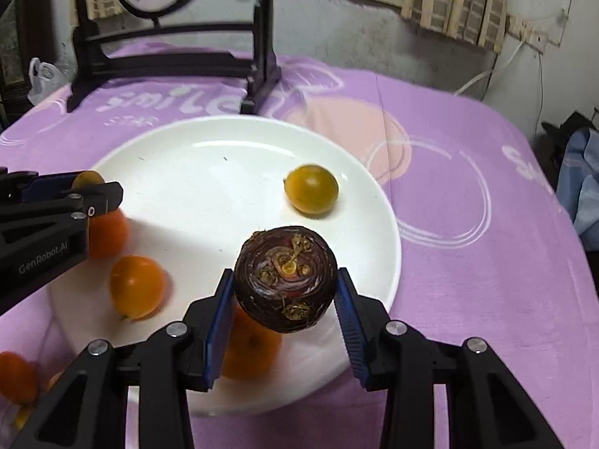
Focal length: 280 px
will need to grip the dark brown round fruit, how wide is it
Answer in inches.

1.6in

please estimate depth for the dark brown round fruit
Answer in inches.

4.1in

